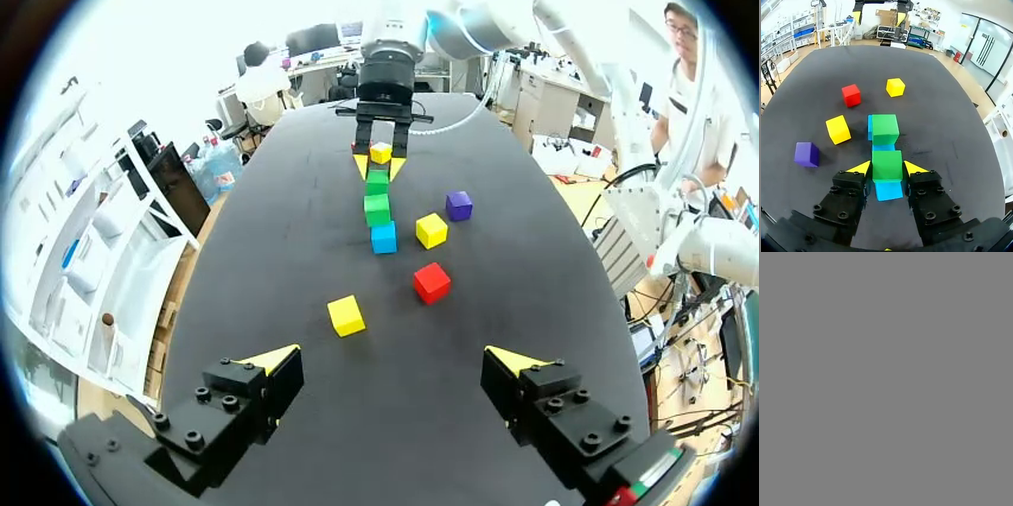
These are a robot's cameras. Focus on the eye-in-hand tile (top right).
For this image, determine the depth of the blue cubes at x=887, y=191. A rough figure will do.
approx. 12 cm
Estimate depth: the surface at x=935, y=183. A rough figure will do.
approx. 7 cm
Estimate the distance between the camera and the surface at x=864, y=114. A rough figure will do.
approx. 21 cm
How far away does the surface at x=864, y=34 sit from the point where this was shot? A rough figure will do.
approx. 281 cm
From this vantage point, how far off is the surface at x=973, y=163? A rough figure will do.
approx. 18 cm
